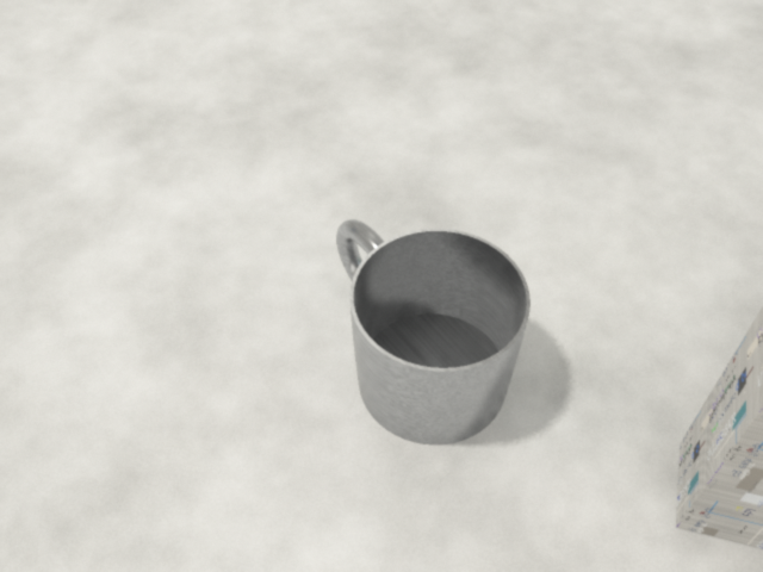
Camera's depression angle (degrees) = 52 deg
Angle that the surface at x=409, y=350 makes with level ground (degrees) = 0 deg
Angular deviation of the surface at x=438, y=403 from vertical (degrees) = 2 deg
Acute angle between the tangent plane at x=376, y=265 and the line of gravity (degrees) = 1 deg
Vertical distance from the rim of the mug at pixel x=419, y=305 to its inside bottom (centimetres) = 6.1 cm
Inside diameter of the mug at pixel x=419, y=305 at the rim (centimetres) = 7.3 cm
